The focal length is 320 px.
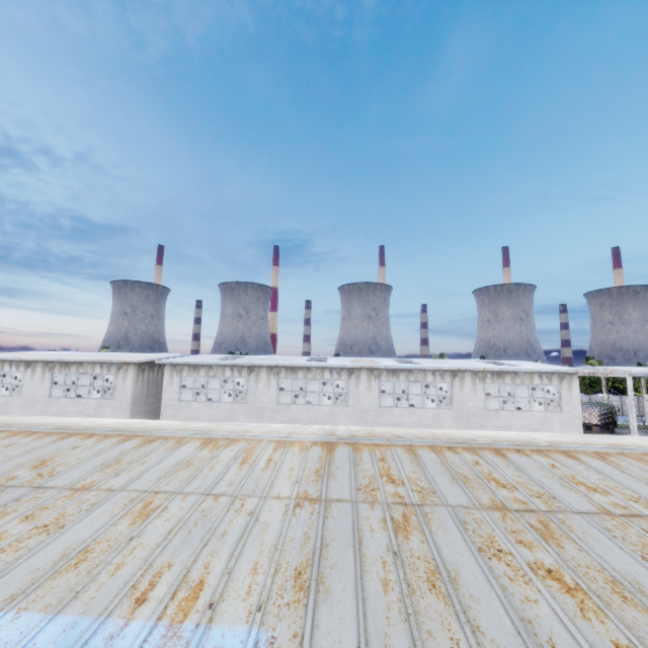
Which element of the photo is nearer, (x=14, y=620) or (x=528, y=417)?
(x=14, y=620)

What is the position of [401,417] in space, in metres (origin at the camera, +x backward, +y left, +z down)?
(-24.94, -5.96, 7.21)

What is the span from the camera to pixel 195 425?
512 inches

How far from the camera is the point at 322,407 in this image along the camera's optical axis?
2538 cm

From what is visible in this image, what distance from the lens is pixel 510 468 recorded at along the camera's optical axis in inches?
300

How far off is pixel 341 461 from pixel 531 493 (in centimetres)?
395

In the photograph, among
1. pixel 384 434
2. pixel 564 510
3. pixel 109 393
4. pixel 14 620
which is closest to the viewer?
pixel 14 620

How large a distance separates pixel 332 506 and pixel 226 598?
241 cm

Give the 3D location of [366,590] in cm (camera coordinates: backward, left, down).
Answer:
(-397, -52, 327)

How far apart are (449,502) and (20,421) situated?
1522cm

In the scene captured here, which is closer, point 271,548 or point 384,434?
point 271,548

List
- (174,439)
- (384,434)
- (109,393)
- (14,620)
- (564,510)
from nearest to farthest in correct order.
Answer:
(14,620) < (564,510) < (174,439) < (384,434) < (109,393)

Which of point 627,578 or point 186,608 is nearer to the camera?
point 186,608

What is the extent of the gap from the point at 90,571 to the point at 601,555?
7.06 meters

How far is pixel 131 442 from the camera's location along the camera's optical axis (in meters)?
8.89

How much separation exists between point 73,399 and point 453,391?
30582mm

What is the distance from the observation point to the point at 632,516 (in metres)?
5.66

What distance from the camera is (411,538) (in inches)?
197

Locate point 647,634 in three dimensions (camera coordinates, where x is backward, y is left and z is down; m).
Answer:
(-3.45, -3.45, 3.31)

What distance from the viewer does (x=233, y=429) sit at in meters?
11.4

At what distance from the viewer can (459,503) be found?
237 inches

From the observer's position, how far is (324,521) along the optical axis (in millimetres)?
5379

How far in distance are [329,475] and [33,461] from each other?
6950 millimetres
